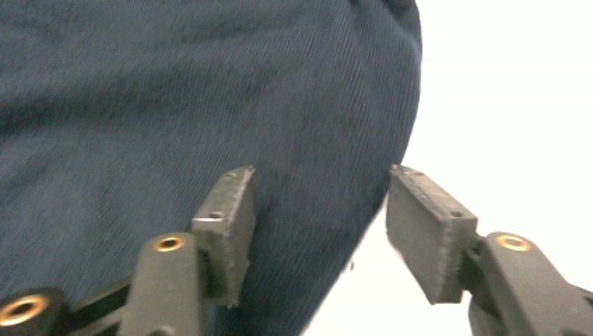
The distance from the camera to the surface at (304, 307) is 95 mm.
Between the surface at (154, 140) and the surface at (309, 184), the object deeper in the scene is the surface at (154, 140).
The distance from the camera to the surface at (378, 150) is 111 mm.
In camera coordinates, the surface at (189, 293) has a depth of 52 mm.
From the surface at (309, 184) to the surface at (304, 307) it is 40 mm.
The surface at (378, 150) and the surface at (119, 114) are 115 mm apart.
